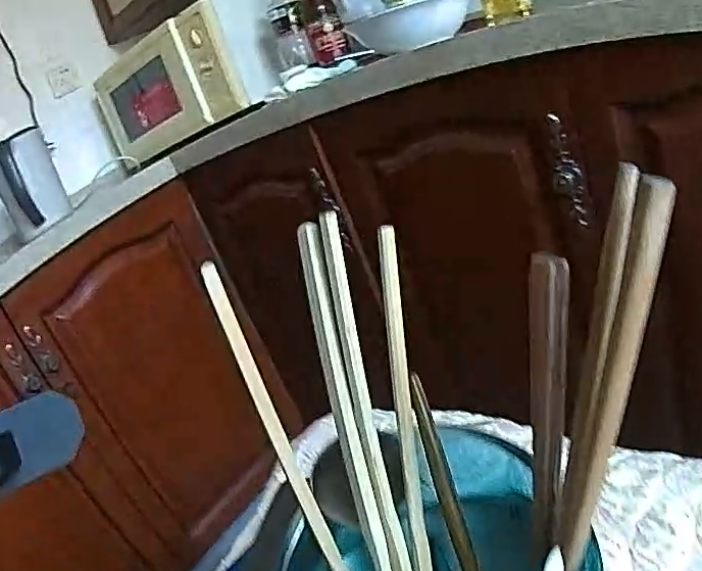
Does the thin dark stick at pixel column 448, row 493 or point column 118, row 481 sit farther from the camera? Point column 118, row 481.
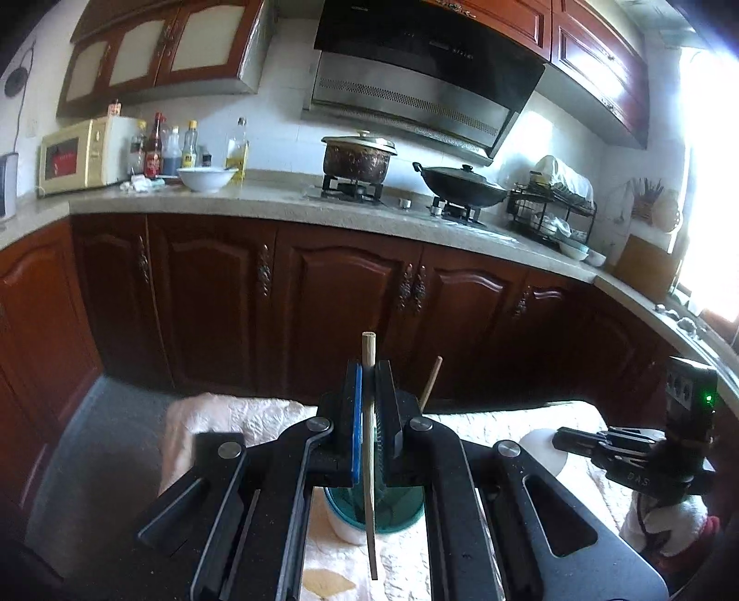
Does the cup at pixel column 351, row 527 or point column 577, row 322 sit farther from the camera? Point column 577, row 322.
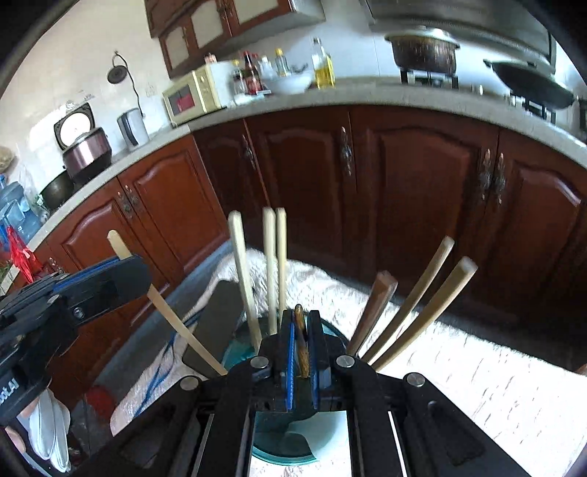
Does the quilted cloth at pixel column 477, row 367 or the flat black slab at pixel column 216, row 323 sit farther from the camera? The flat black slab.
